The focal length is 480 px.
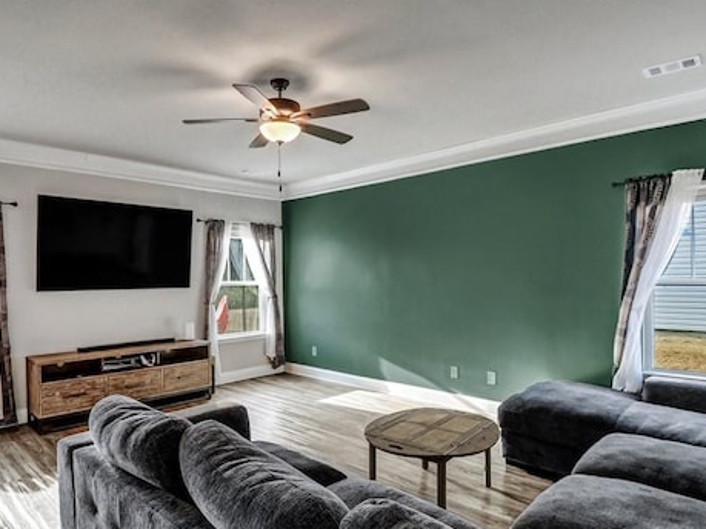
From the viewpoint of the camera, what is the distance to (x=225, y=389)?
19.4ft

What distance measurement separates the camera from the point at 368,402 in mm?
5386

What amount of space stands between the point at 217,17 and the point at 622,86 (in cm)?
285

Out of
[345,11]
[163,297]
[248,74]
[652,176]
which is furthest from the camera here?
[163,297]

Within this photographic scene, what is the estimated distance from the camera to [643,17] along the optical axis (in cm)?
266

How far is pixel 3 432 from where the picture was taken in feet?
13.7

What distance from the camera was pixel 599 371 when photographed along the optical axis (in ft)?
14.0

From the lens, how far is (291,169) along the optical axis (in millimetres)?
5967

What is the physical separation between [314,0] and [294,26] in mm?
260

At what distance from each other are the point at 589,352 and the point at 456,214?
1872mm

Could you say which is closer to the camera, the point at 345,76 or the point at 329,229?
the point at 345,76

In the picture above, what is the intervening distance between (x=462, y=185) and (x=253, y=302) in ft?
10.7

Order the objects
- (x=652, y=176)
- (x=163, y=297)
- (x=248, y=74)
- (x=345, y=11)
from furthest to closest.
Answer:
(x=163, y=297)
(x=652, y=176)
(x=248, y=74)
(x=345, y=11)

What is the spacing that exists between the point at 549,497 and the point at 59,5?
124 inches

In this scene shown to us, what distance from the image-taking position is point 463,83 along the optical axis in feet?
11.3

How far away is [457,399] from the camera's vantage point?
17.0 feet

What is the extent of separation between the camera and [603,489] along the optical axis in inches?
82.7

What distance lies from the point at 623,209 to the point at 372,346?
10.00 ft

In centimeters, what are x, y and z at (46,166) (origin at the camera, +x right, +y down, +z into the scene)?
(-308, -98, 472)

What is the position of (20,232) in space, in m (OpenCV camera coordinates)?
(-3.24, -0.31, 4.55)

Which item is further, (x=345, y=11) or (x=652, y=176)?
(x=652, y=176)

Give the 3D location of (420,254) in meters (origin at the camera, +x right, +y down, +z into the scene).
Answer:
(0.75, -0.10, 5.54)

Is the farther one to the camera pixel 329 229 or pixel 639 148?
pixel 329 229
